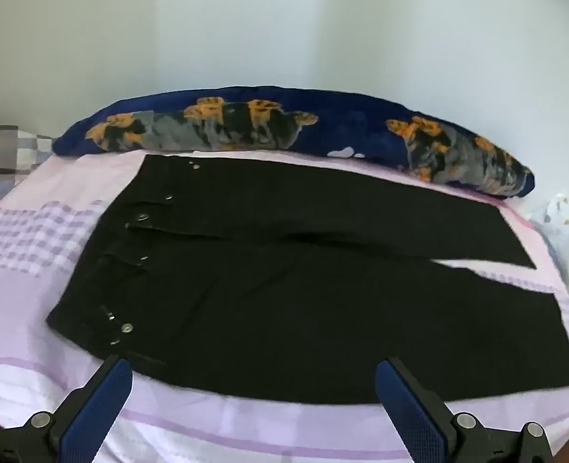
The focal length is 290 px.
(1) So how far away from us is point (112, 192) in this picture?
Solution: Somewhere near 41.1 cm.
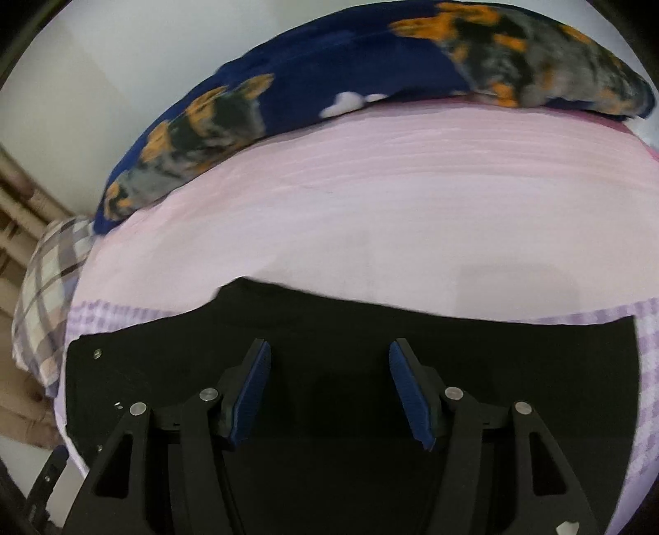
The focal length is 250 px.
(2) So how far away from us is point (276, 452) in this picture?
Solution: Somewhere near 11.2 cm.
